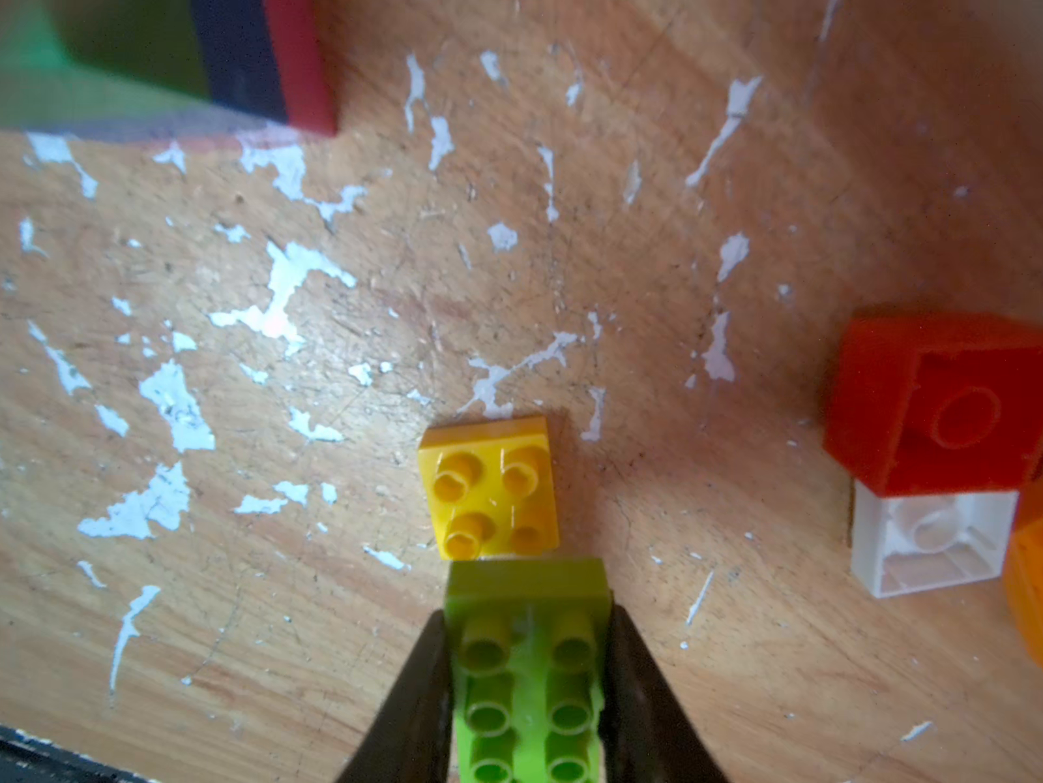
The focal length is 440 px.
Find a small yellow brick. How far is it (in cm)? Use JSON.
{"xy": [493, 488], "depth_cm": 10.7}
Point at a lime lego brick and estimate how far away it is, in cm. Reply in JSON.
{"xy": [530, 671], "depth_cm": 8.7}
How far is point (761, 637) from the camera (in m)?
0.14
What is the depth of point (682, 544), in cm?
12.7
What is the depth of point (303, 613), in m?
0.13
